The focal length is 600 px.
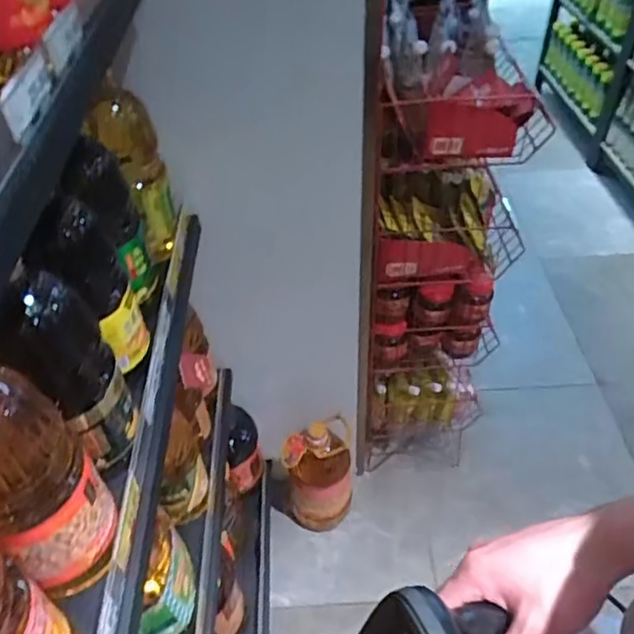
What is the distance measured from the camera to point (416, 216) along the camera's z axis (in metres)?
1.13

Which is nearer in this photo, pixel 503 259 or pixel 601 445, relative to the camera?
pixel 503 259

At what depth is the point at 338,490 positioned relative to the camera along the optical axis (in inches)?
56.27

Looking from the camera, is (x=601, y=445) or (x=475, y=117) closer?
(x=475, y=117)

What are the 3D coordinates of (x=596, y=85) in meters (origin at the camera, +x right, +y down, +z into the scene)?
(1.043, -0.864, 2.254)

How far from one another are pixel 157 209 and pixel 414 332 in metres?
0.64

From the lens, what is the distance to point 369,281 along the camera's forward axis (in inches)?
46.60

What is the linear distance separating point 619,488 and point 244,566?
982 millimetres

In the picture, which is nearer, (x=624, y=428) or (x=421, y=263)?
(x=421, y=263)

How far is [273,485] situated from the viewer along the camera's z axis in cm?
153.5

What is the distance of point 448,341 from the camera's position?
51.00 inches

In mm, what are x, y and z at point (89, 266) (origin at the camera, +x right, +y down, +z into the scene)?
(-238, -53, 632)

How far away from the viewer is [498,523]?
1562mm

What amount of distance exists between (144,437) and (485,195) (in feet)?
2.66

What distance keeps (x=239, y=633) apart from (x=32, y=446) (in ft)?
3.00

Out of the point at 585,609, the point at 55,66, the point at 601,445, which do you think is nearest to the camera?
the point at 585,609

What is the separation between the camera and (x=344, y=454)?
1356 millimetres

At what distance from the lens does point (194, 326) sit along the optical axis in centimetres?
103.6

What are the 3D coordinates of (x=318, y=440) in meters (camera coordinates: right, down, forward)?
(0.003, 0.271, 1.322)

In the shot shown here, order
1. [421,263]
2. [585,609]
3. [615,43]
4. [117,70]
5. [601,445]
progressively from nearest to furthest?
[585,609], [117,70], [421,263], [601,445], [615,43]

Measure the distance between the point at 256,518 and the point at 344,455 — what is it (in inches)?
10.19

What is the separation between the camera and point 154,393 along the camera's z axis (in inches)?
28.26

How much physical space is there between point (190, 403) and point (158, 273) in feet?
0.81
